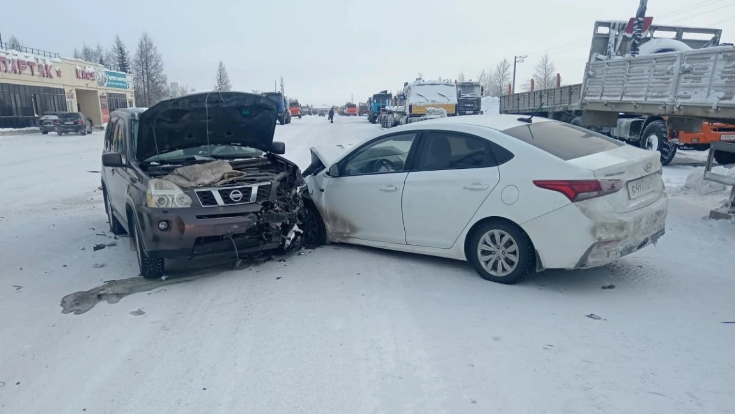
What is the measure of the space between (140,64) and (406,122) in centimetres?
5892

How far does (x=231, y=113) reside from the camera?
246 inches

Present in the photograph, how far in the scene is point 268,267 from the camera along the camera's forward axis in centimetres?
582

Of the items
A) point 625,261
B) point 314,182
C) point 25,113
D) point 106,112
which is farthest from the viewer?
point 106,112

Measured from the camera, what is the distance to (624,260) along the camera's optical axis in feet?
18.6

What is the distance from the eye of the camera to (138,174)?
556 cm

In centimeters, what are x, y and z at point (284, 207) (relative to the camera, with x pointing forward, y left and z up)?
(593, 93, -1)

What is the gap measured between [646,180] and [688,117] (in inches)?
216

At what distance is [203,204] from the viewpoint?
17.3ft

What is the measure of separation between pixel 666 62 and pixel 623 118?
15.2ft

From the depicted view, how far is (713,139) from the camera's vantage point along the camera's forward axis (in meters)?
12.4

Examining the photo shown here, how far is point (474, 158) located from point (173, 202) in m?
3.00

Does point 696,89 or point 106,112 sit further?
point 106,112

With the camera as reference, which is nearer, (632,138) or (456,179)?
(456,179)

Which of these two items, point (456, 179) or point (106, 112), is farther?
point (106, 112)

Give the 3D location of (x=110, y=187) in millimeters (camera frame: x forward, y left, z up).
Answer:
(7363, 3600, 273)

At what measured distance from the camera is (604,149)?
5.13 m

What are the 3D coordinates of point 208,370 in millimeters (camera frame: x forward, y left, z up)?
(3523, 1062, -1093)

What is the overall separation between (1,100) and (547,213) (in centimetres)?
4572

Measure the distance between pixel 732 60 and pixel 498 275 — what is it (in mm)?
5660

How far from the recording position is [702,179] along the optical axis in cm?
939

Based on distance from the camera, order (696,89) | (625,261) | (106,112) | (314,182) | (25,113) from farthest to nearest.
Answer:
(106,112)
(25,113)
(696,89)
(314,182)
(625,261)

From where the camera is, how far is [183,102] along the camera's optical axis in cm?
578
